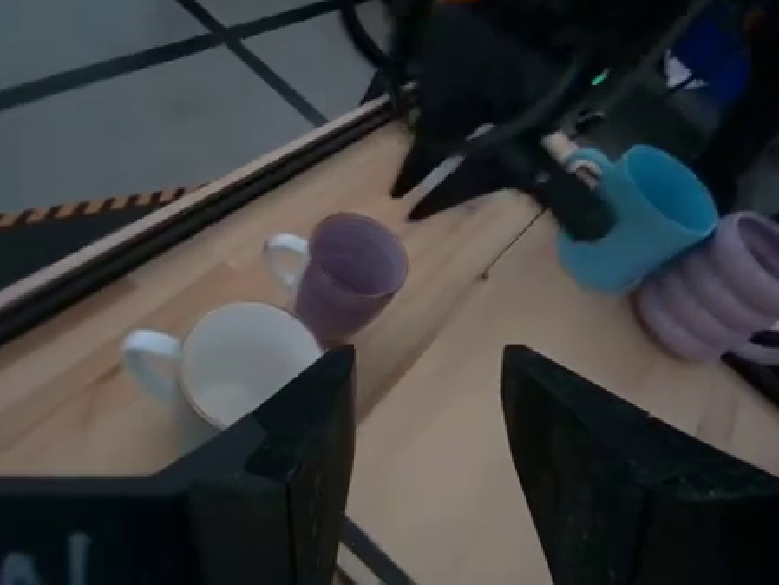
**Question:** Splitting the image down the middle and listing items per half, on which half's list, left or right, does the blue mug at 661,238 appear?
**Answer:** right

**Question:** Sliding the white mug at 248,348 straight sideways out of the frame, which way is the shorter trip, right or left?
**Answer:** left

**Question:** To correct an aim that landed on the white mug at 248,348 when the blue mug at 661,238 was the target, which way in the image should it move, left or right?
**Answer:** right

